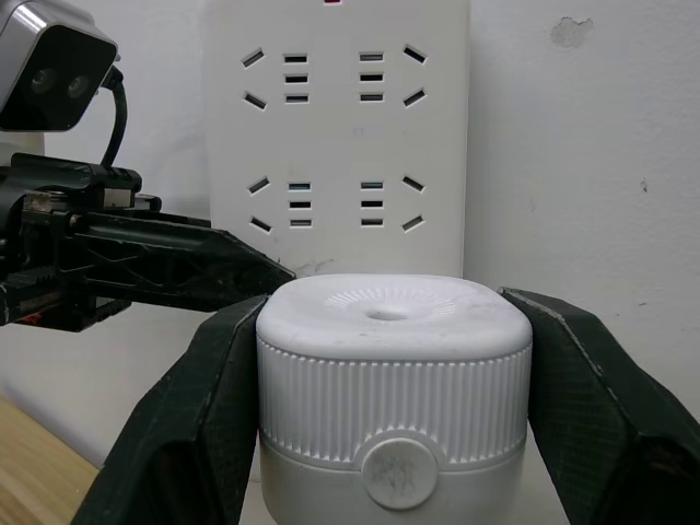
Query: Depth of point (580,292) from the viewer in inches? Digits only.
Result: 6.0
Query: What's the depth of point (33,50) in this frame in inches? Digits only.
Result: 4.8
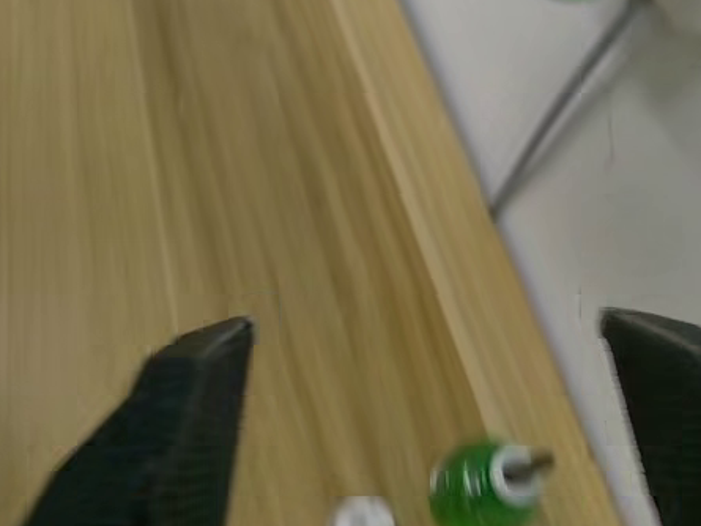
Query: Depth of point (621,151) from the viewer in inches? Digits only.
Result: 10.6
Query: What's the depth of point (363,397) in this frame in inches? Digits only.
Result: 11.4
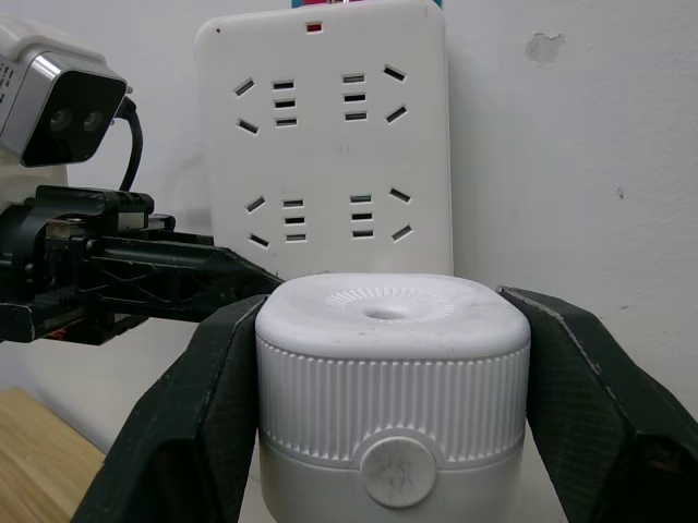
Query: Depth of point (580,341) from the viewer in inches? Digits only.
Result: 2.7
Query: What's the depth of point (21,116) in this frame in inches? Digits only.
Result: 5.4
